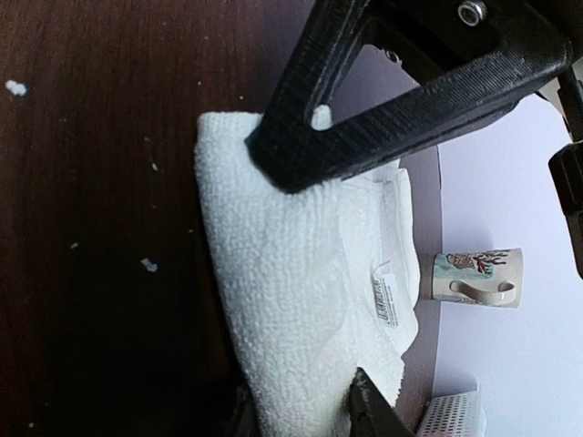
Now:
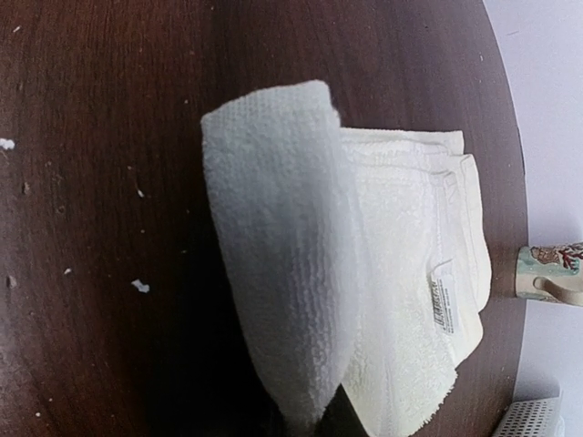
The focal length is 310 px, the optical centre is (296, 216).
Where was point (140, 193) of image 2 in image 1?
[154, 166]
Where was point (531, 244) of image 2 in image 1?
[445, 251]
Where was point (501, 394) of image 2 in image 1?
[423, 390]
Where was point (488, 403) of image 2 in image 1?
[414, 397]
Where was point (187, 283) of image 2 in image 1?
[191, 263]
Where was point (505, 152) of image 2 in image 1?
[426, 167]
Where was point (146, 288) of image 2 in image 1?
[154, 267]
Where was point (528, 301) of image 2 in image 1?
[443, 303]
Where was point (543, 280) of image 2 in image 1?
[459, 284]
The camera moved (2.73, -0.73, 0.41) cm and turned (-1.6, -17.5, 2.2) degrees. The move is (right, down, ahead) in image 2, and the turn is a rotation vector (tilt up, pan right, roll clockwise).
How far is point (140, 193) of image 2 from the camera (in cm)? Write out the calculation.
Match in image 1: (154, 166)
Lens distortion: too large to triangulate
Depth by eye ≈ 7.2 cm
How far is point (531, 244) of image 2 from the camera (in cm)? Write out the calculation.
Match in image 1: (445, 251)
Lens distortion: too large to triangulate
Depth by eye ≈ 41.6 cm
